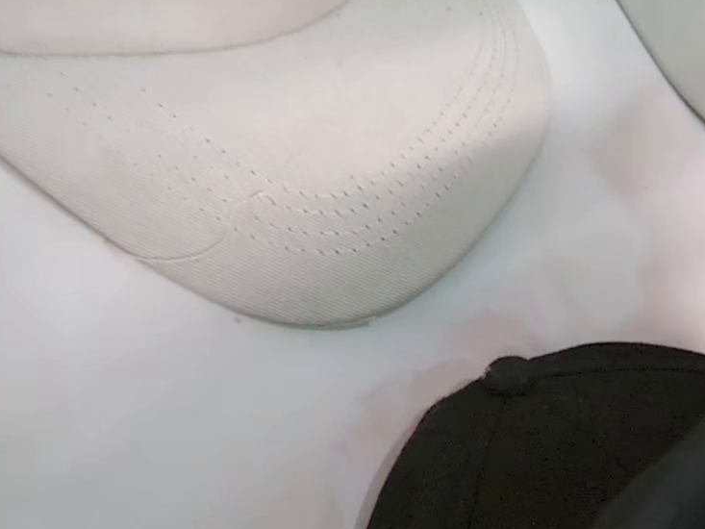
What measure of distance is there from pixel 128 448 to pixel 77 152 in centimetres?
7.1

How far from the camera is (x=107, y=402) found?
0.167 metres

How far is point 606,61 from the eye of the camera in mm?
270

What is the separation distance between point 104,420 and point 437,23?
0.516ft

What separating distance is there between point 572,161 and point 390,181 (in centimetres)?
8.4

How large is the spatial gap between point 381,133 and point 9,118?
0.308ft

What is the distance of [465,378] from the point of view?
7.73 inches

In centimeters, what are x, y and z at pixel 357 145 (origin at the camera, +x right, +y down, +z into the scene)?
(0.3, -3.2, 20.1)

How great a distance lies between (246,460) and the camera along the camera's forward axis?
17.0 centimetres

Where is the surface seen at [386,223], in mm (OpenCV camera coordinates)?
(12, -11, 200)

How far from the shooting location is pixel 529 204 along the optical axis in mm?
229

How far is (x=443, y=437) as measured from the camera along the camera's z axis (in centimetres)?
16.7

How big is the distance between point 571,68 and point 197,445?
0.196m

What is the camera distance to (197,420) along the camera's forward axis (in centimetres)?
17.1

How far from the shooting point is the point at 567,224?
0.756ft

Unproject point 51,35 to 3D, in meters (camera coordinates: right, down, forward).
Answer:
(-0.067, -0.048, 0.175)

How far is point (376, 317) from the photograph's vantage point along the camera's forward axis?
7.72 inches

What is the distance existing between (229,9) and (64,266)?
7.3 cm
